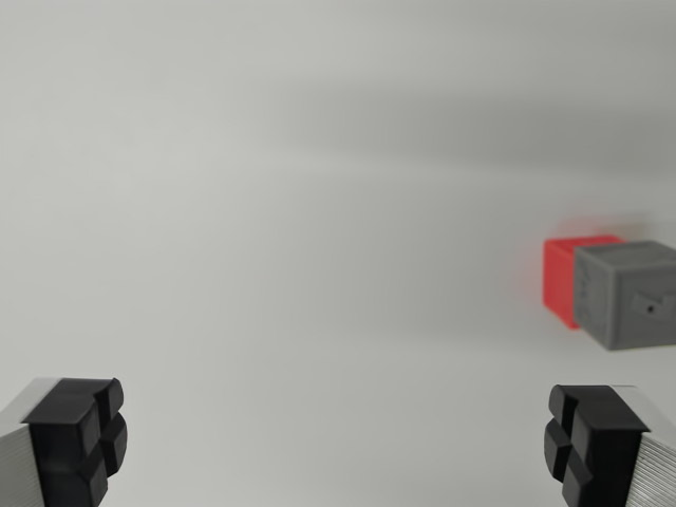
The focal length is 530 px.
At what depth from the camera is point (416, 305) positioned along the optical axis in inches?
17.20

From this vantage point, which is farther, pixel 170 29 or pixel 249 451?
pixel 249 451

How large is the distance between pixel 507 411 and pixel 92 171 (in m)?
0.39

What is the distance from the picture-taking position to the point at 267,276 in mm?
429

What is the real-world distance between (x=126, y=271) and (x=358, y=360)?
20.1 centimetres

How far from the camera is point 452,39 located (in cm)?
38.7

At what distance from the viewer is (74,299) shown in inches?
16.94

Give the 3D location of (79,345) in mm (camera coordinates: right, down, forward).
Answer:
(-218, 74, 440)

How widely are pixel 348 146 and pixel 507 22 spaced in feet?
0.47

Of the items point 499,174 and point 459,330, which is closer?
point 499,174

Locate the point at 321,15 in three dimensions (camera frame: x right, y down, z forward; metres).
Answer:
(-0.018, -0.170, 0.382)

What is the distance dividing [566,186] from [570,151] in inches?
1.04

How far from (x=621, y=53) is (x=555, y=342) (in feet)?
0.75

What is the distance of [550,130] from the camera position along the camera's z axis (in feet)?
1.33

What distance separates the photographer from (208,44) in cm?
38.5

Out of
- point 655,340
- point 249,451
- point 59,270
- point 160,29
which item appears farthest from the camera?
point 249,451

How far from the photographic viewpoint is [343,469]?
47.4 cm

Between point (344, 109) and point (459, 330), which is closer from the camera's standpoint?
point (344, 109)

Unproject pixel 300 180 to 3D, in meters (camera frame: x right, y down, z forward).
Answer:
(-0.035, -0.058, 0.411)

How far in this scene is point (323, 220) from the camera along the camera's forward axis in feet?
1.37

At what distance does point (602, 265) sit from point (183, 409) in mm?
345

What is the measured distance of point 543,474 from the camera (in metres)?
0.48

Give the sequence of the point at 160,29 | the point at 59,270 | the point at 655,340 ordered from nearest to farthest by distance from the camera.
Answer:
the point at 655,340 < the point at 160,29 < the point at 59,270
